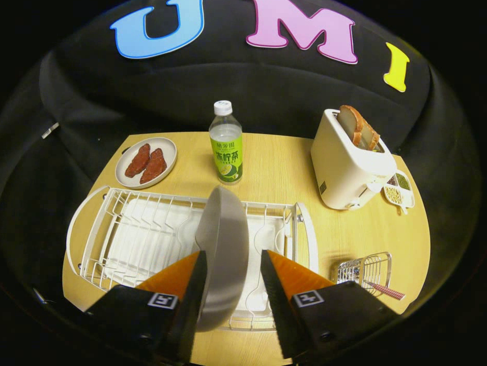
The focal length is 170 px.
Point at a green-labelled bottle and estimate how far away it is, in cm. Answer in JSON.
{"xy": [226, 148], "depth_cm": 29.7}
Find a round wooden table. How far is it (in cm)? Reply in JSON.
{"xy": [282, 168], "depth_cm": 42.0}
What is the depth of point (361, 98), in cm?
38.5
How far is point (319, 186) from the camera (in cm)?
36.5
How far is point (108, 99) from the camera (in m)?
0.426
